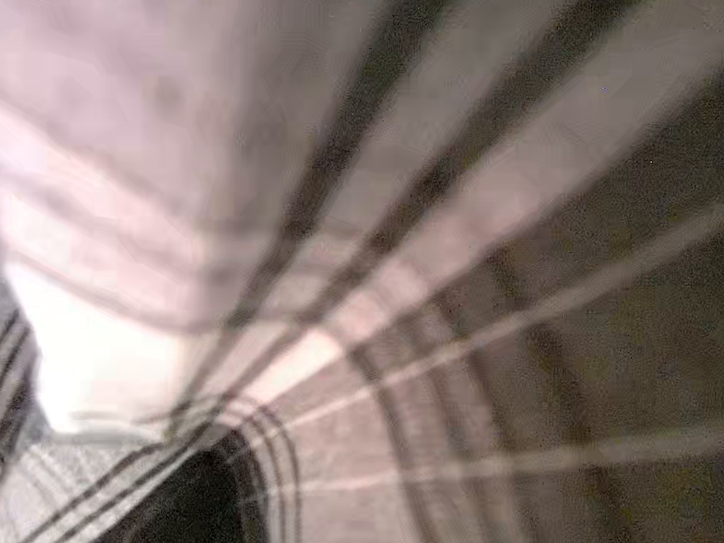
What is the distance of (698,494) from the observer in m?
0.040

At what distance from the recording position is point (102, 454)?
0.118 meters

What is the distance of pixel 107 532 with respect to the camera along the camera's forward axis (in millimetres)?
85

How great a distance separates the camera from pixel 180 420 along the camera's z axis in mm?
104

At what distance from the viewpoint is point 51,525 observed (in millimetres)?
118

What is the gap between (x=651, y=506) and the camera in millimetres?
42
